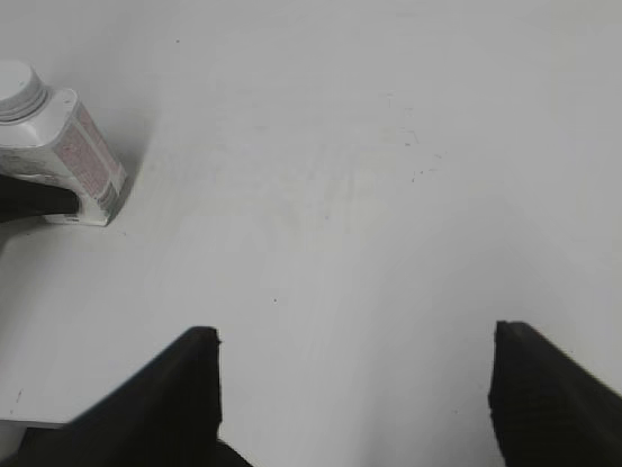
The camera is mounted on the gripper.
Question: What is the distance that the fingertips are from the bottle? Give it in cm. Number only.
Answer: 34.1

